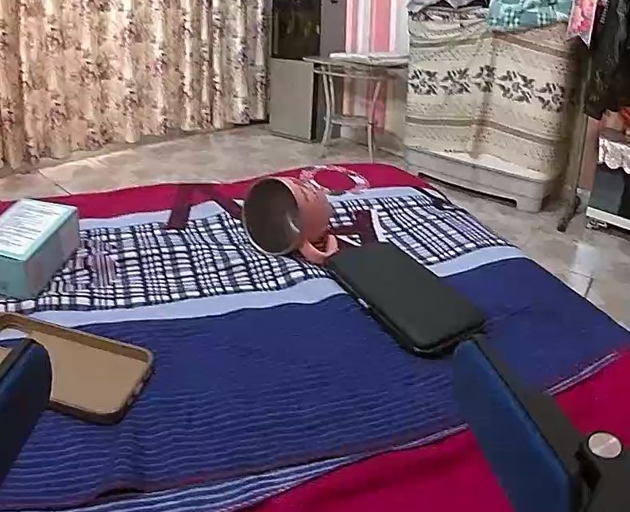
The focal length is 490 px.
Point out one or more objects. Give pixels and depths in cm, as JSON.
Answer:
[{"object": "tan phone case", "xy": [61, 363], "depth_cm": 32.4}, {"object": "black flat rectangular case", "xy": [407, 296], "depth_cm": 42.2}, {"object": "pink mug", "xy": [288, 216], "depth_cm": 48.4}, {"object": "pale teal cardboard box", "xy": [25, 244], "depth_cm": 38.2}]

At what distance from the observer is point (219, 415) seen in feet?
0.99

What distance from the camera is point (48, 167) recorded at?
7.459 feet

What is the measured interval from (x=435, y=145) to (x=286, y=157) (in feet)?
2.76

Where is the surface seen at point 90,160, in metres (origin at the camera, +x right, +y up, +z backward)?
(-1.204, 0.506, -2.421)

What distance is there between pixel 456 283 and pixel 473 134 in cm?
183.9

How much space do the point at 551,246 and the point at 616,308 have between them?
449mm

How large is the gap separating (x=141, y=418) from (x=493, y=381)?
10.07 inches

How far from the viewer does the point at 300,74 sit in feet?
9.32

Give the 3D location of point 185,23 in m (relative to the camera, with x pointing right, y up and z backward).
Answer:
(-0.734, 1.354, -2.568)

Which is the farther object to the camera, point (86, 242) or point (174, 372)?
point (86, 242)

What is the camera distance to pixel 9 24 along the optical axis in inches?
71.18

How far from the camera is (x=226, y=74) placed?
2908mm

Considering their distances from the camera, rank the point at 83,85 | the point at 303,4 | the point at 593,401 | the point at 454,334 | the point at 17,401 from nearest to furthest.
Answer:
1. the point at 17,401
2. the point at 593,401
3. the point at 454,334
4. the point at 83,85
5. the point at 303,4

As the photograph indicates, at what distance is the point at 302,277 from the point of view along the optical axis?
1.505ft

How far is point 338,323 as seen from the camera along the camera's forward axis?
0.41 m

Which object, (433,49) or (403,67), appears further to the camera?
(403,67)

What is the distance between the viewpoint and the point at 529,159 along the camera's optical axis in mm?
2006
